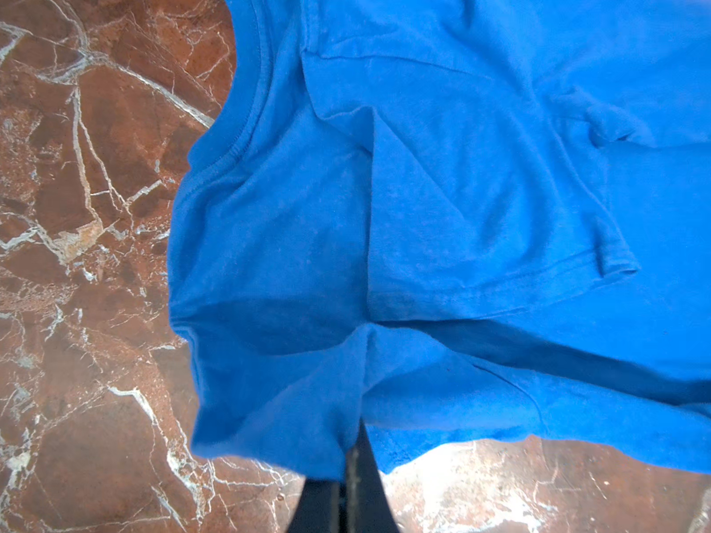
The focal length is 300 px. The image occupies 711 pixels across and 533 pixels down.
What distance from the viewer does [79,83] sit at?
19.8 centimetres

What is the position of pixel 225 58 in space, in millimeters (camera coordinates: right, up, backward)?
(-92, 136, -205)

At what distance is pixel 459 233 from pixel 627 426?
0.15 meters

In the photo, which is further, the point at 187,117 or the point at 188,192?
the point at 187,117

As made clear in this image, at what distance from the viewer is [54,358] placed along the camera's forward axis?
0.610 feet

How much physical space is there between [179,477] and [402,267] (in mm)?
189

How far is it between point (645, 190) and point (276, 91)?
10.20 inches

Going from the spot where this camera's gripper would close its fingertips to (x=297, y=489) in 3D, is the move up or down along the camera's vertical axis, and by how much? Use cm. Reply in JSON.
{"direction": "down", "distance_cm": 8.3}

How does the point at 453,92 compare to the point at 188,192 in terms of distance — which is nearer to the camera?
the point at 188,192

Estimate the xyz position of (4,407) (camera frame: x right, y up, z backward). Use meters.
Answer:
(-0.226, -0.085, -0.182)

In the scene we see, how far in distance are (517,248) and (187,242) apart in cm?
21.0

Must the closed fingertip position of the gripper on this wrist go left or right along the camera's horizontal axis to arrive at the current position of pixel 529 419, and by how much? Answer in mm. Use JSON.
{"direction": "right", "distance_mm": 105}

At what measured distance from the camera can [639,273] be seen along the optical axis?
21.0 centimetres

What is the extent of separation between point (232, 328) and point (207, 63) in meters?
0.17

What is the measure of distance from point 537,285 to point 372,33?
0.618ft

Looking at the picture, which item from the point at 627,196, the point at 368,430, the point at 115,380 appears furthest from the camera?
the point at 627,196

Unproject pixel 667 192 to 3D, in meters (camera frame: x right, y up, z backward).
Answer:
(0.216, 0.048, -0.217)

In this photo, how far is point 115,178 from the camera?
195 mm

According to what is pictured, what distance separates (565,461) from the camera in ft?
0.66

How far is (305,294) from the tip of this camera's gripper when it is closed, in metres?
0.10

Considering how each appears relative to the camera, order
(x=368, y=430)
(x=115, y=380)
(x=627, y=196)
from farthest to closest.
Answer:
(x=627, y=196), (x=115, y=380), (x=368, y=430)

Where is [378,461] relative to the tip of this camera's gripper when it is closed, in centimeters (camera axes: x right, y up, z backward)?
(1.7, -5.2, -7.6)

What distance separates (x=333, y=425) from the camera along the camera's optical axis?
0.282 feet

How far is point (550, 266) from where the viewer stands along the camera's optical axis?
198mm

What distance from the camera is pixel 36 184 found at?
0.19 metres

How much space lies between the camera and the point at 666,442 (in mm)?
189

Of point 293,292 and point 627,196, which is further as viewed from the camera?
point 627,196
